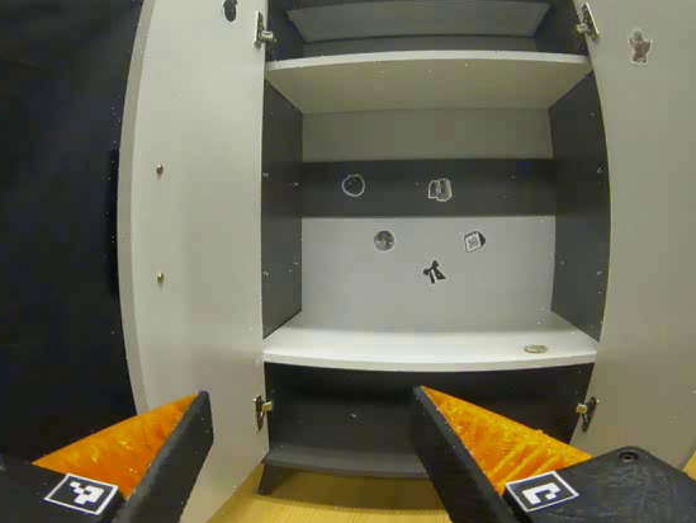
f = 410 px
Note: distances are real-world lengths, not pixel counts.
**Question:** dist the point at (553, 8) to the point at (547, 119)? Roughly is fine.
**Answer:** around 0.25 m

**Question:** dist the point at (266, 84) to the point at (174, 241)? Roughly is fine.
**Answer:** around 0.36 m

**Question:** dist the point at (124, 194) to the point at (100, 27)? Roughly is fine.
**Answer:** around 0.95 m

